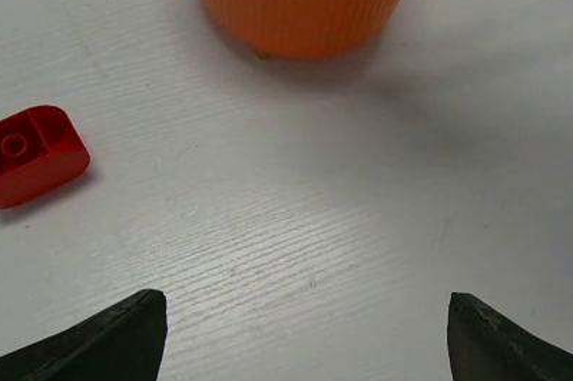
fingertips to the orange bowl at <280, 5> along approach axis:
22 centimeters
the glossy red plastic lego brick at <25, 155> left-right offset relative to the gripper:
Left by 16 centimeters
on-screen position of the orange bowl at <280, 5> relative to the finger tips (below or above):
Above
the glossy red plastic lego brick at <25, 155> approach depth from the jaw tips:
15 centimeters
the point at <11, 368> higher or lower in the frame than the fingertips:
Lower
